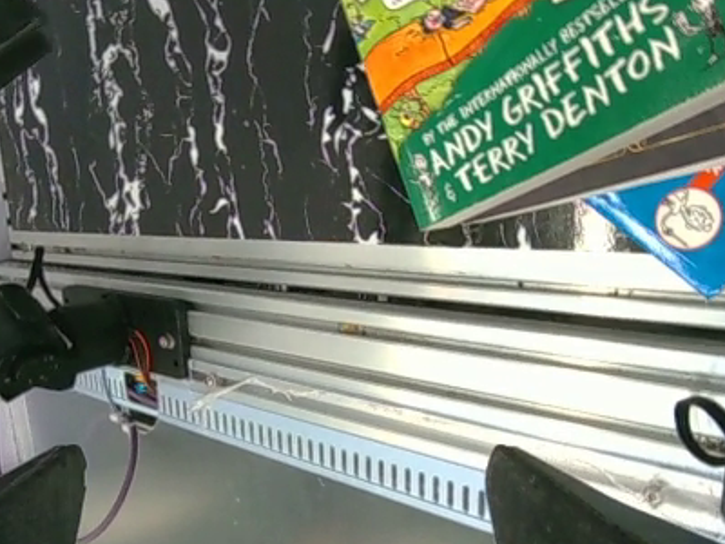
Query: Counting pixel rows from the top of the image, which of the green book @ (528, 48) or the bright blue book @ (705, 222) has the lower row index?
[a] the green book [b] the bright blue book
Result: [a]
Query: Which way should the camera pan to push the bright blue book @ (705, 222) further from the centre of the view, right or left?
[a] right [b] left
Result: [b]
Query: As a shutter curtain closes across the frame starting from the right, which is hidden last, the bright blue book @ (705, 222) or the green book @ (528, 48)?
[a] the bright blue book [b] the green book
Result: [b]
